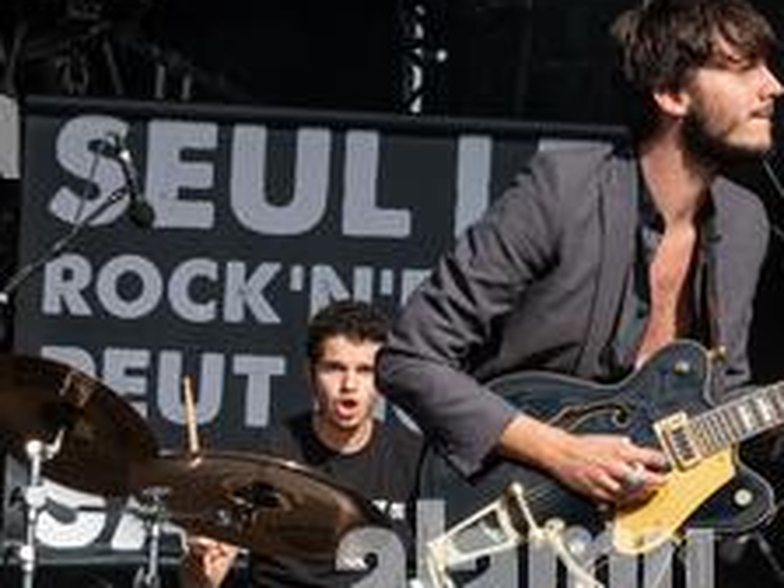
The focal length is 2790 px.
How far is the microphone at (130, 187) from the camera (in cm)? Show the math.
Edges: (111, 135), (146, 229)
True size parallel to the image plane: about 25.2 cm
Size in the image = sqrt((146 - 111)^2 + (229 - 135)^2) = 100 px
Distance = focal length * true size / size in the image = 2790 * 25.2 / 100 = 703.1 cm
